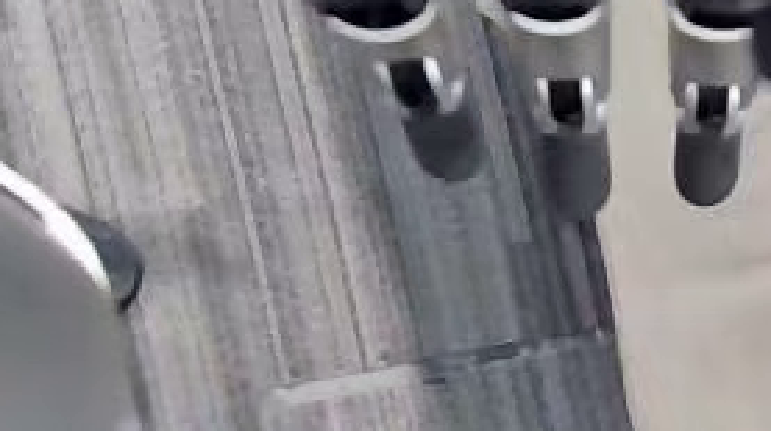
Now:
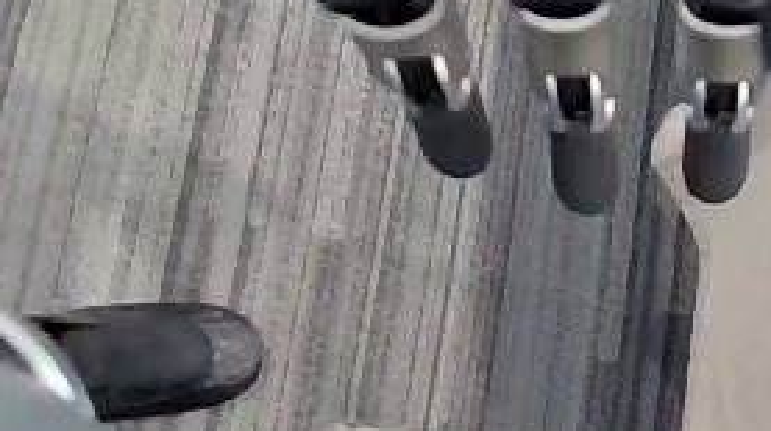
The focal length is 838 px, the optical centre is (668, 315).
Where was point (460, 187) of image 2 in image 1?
[305, 112]
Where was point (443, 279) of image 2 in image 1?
[325, 212]
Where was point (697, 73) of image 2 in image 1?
on the gripper
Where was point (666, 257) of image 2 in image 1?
hidden
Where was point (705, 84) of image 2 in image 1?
on the gripper
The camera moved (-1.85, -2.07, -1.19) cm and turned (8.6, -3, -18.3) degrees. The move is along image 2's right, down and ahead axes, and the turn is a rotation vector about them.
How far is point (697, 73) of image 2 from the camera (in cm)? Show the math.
Same point in image 1: it moves with the camera, so can't triangulate
Depth by eye ≈ 15.9 cm
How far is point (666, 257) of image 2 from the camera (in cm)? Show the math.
Same point in image 1: hidden, so can't triangulate
Depth by eye ≈ 62.9 cm
